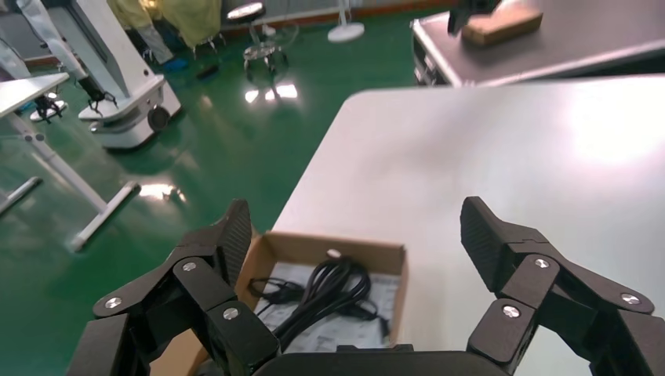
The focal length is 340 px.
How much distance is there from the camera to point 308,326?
0.357 m

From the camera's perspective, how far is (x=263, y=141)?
6.938 ft

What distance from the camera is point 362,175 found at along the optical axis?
53.7 cm

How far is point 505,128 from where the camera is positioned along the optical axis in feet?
1.844

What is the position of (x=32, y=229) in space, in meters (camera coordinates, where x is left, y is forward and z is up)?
(1.715, 1.927, -0.211)

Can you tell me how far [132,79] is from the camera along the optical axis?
7.357 ft

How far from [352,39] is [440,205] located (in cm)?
288.2

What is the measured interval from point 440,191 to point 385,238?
0.370 feet

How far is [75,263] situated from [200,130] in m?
1.107

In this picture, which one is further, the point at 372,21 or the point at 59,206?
the point at 372,21

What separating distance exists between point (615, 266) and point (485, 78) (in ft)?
2.957

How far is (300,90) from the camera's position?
8.220ft

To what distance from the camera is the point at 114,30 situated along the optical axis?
2.095 metres

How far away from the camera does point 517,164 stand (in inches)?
19.71

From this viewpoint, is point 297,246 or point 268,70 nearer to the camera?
point 297,246

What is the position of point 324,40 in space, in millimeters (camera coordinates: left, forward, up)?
(83, 3101, 1387)

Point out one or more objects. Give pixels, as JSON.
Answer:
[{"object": "cord", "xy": [326, 287]}]

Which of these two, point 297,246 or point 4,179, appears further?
point 4,179
